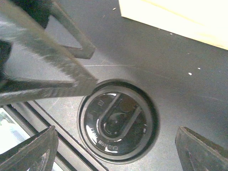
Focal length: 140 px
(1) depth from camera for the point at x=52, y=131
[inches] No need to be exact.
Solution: 3 inches
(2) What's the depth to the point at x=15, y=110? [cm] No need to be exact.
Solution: 29 centimetres
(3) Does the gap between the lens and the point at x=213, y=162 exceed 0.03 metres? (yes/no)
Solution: yes
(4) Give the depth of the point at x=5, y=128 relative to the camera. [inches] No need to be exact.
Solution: 11 inches
